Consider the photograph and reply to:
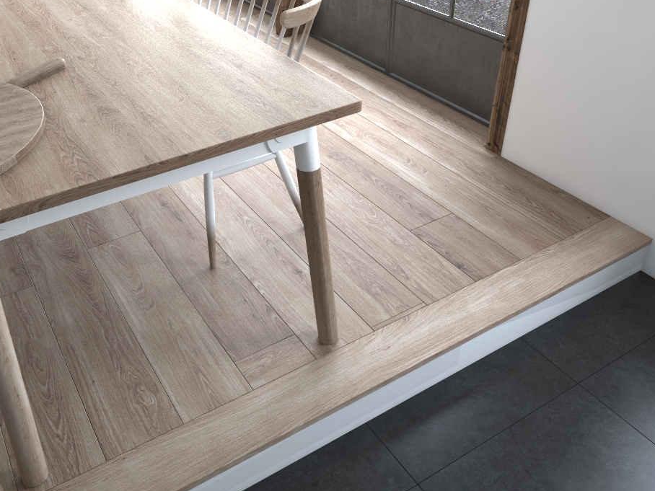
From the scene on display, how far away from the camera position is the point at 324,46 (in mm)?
3726

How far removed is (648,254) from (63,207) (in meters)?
1.95

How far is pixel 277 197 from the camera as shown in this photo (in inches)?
96.1

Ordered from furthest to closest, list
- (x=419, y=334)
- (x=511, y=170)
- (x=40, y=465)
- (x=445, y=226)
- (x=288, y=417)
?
(x=511, y=170) → (x=445, y=226) → (x=419, y=334) → (x=288, y=417) → (x=40, y=465)

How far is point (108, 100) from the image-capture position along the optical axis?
140 cm

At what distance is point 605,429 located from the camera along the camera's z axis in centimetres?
181

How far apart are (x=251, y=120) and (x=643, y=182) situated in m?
1.50

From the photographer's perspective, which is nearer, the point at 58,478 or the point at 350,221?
the point at 58,478

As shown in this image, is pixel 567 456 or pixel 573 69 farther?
pixel 573 69

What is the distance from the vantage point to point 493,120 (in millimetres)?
2658

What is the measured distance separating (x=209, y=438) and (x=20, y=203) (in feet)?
2.60

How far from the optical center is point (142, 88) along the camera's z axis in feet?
4.76

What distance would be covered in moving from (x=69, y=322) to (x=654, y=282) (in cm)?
194

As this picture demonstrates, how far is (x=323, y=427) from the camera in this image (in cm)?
170

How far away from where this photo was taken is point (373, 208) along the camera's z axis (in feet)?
7.83

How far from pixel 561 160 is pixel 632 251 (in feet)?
1.43

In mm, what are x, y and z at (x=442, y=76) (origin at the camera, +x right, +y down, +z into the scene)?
(541, -804, 3029)

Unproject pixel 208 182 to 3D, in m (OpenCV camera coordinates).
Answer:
(-0.37, -0.20, 1.95)

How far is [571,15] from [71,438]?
203 cm

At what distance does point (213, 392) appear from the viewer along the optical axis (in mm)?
1699

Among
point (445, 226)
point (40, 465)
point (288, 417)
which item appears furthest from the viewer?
point (445, 226)

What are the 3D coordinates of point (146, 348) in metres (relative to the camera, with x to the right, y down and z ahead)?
(-0.52, 0.30, 1.82)

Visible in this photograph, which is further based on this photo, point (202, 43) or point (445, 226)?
point (445, 226)
